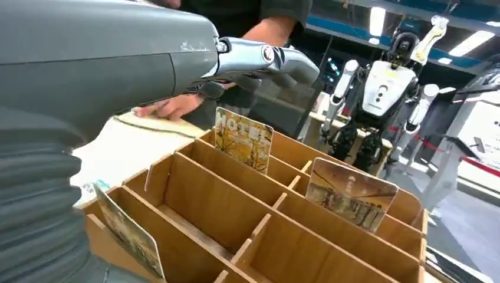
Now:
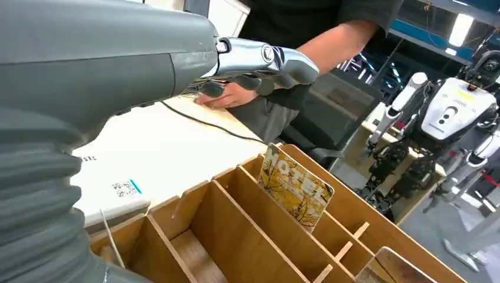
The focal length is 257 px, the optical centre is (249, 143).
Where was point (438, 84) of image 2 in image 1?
[368, 68]
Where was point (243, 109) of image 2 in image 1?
[197, 116]
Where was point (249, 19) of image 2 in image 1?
hidden
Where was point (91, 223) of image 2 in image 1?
hidden
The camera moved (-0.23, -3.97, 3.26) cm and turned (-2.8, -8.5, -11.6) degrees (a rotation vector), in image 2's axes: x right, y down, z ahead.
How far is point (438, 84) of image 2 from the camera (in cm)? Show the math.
In image 1: (368, 68)
Lens distortion: small
With the camera's turn undone = (368, 68) rotated by (2.8, 8.5, 11.6) degrees = (436, 79)
Parallax in y = 79 − 84 = -5 px, too small to triangulate
Estimated depth ≈ 172.3 cm
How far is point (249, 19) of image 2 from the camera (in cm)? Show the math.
In image 1: hidden, so can't triangulate
Estimated depth ≈ 64.4 cm
